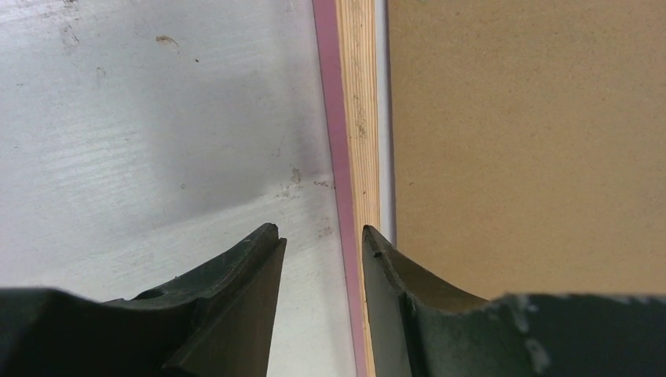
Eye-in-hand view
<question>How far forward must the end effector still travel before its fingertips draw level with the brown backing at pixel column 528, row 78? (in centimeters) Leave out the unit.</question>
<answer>9.1</answer>
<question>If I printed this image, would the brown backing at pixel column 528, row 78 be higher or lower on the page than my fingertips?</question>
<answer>higher</answer>
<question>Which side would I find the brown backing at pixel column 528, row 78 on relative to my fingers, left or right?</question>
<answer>right</answer>
